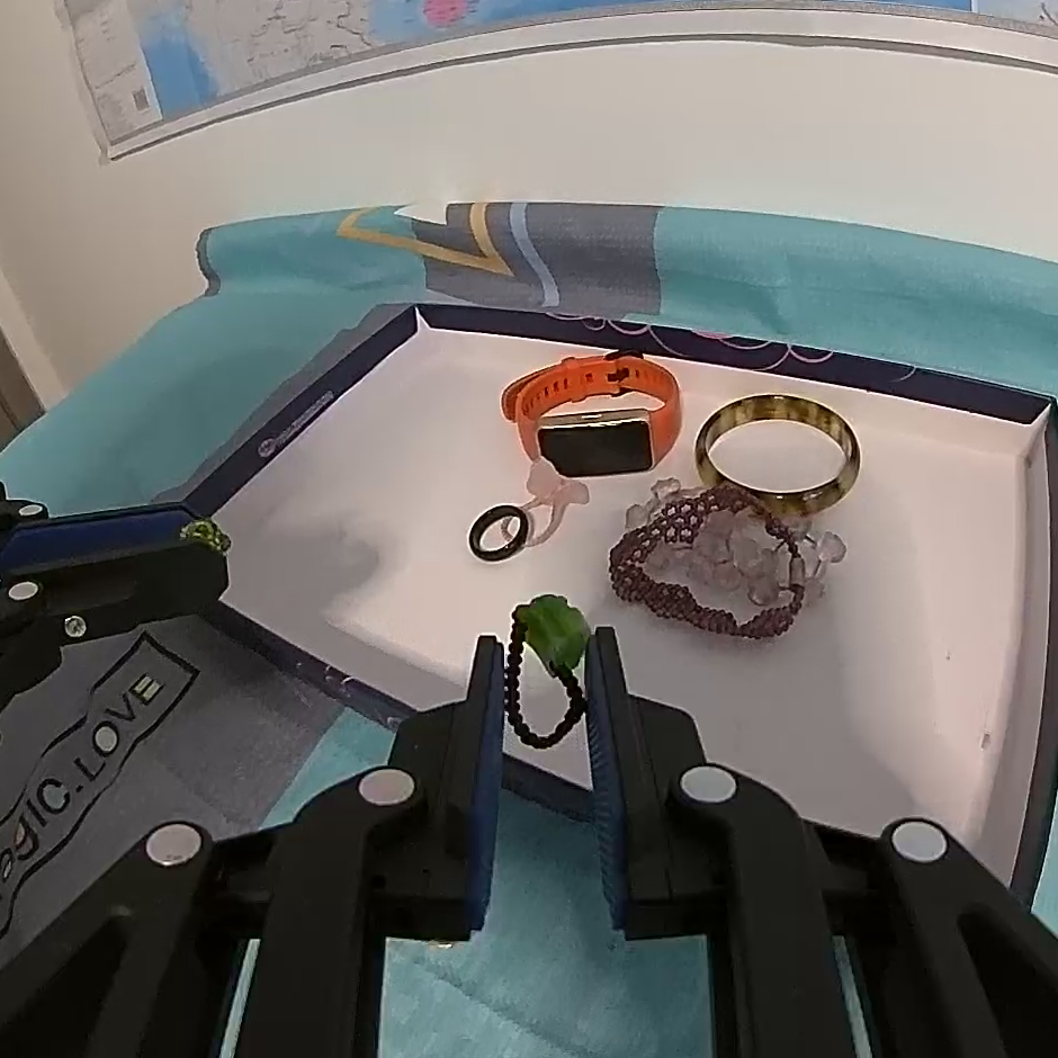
the orange watch width estimate - 63mm
